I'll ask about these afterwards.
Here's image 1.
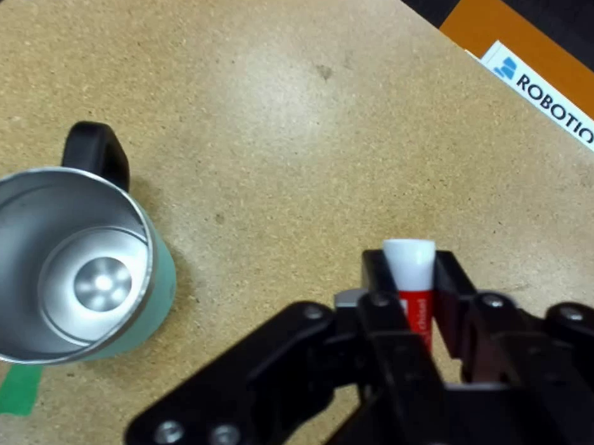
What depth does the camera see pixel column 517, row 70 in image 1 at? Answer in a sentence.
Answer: The depth at pixel column 517, row 70 in image 1 is 0.775 m.
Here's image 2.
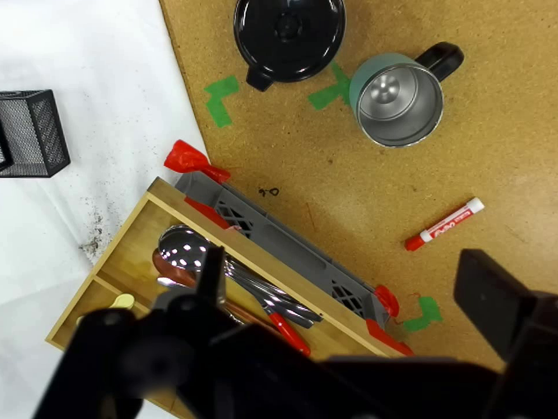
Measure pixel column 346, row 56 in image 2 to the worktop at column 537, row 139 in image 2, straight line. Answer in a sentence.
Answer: The straight-line distance between pixel column 346, row 56 in image 2 and the worktop at column 537, row 139 in image 2 is 0.274 m.
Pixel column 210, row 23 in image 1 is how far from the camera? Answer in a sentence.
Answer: In camera coordinates, pixel column 210, row 23 in image 1 has a depth of 0.373 m.
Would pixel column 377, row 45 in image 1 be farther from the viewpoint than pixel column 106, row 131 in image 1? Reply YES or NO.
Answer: YES
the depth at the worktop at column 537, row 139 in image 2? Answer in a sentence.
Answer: The depth of the worktop at column 537, row 139 in image 2 is 0.572 m.
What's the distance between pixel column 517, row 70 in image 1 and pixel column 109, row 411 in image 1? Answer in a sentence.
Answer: As the crow flies, pixel column 517, row 70 in image 1 to pixel column 109, row 411 in image 1 is 0.784 m.
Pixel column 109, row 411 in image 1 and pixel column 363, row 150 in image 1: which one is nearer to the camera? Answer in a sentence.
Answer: Between pixel column 109, row 411 in image 1 and pixel column 363, row 150 in image 1, the one more in the foreground is pixel column 109, row 411 in image 1.
